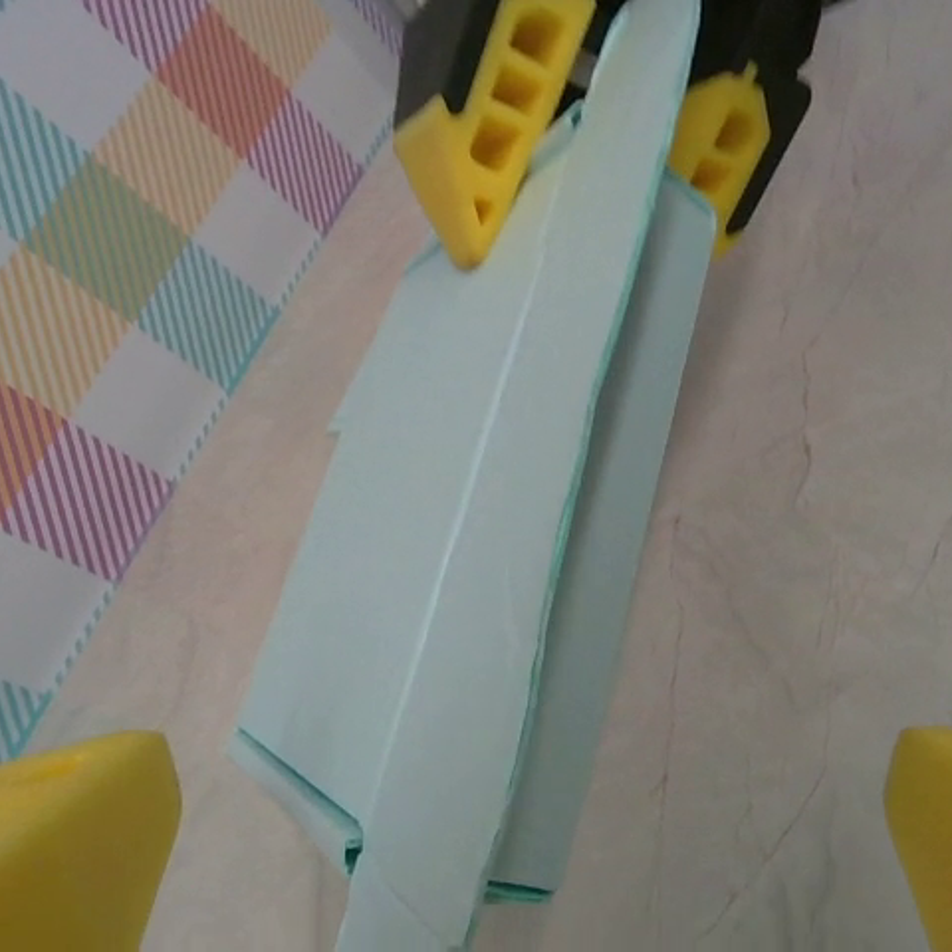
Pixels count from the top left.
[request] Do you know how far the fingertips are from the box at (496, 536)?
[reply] Approx. 2.1 inches.
